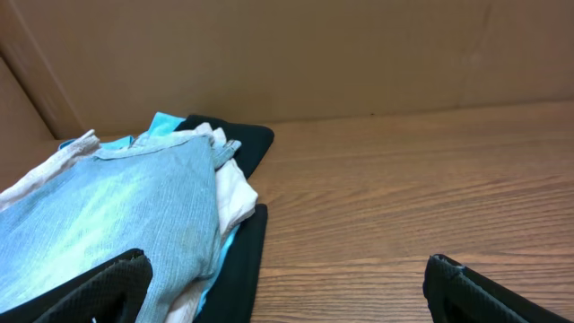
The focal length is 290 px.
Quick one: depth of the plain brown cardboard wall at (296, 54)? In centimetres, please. Close to 53.4 cm.
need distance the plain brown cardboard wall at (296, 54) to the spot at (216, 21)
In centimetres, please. They're about 15.0 cm apart.
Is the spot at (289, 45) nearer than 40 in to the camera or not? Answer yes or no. Yes.
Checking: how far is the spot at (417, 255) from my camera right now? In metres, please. Approximately 0.295 m.
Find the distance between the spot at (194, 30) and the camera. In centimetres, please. Roughly 50.8 cm from the viewpoint.
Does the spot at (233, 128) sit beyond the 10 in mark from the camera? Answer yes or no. Yes.
